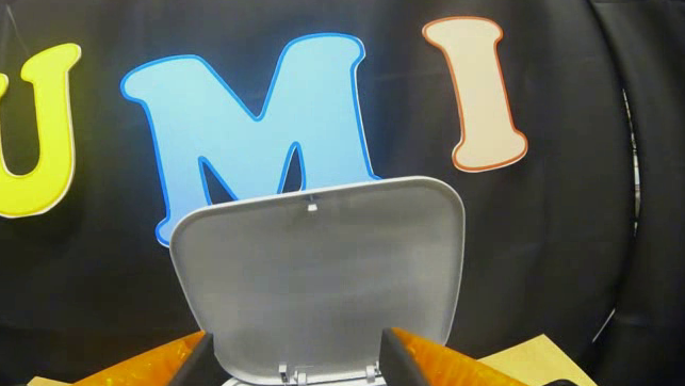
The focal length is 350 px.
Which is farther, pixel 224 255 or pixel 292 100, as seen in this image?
pixel 292 100

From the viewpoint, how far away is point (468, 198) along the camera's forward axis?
527 millimetres

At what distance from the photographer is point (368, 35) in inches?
18.43

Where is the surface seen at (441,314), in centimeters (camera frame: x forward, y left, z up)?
(23.4, -7.6, -10.1)

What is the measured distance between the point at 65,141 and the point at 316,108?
14.98 inches

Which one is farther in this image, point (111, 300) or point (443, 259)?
point (111, 300)

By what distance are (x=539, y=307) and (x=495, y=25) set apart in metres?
0.612

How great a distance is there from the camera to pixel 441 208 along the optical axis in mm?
204

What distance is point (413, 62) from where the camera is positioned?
486 mm

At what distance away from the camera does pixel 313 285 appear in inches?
8.44

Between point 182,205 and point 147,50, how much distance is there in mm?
266

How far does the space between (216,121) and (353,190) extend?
32.0 centimetres

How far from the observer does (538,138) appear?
0.535 metres

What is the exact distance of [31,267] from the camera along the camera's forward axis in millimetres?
378

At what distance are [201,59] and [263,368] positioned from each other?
1.444 ft

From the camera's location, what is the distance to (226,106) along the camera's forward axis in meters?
0.435

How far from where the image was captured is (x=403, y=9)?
0.474m

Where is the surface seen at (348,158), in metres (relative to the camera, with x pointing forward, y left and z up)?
(0.481, -0.010, 0.055)

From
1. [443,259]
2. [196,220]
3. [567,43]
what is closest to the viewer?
[196,220]

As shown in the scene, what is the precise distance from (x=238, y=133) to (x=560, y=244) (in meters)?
0.617

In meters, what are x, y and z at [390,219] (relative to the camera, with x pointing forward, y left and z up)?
(0.202, -0.029, -0.018)

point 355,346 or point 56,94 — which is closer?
point 355,346

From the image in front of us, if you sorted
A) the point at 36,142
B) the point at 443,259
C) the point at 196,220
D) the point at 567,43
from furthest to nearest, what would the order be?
the point at 567,43 → the point at 36,142 → the point at 443,259 → the point at 196,220
